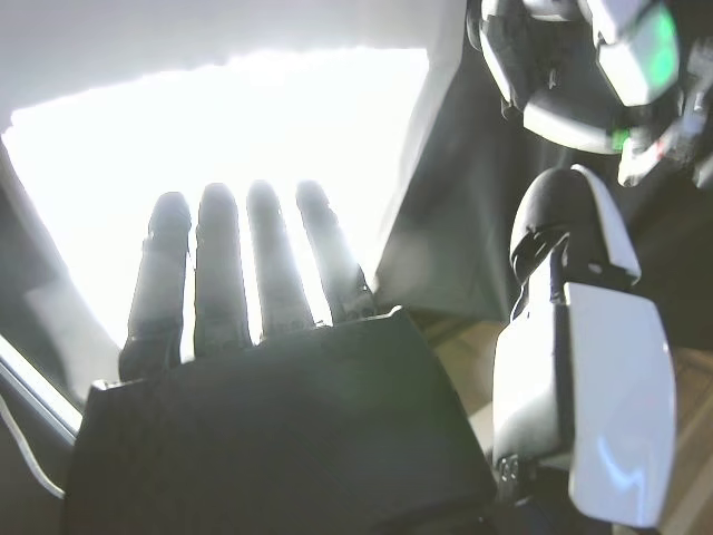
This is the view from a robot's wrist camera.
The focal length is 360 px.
Q1. Depth estimate for the spot at pixel (72, 231), please. Measure in centimeters.
A1. Approx. 29.4 centimetres.

Q2. Would you say the spot at pixel (95, 153) is behind the spot at pixel (97, 245), depth-wise, from the camera's view?
A2. No.

Q3. Depth estimate for the spot at pixel (293, 103), please. Measure in centimeters.
A3. Approx. 32.2 centimetres.

Q4. Which is at less depth: the spot at pixel (293, 117) or the spot at pixel (158, 91)?
A4. The spot at pixel (158, 91).

Q5. What depth would a depth sensor at the camera report for the spot at pixel (33, 69) (centimeters)?
A5. Approx. 21.1 centimetres.

Q6. In three-dimensional space, how far apart are the spot at pixel (33, 69) and the spot at pixel (293, 103) (centimeters)?
A6. Approx. 18.8 centimetres.

Q7. How far are the spot at pixel (72, 231) and the spot at pixel (97, 245) from each other (centimeters)?
A7. Approx. 2.5 centimetres.

Q8. Find the real distance, not the image one, between the spot at pixel (95, 153) and the spot at pixel (293, 117). Measure in centimeters.
A8. Approx. 16.6 centimetres.

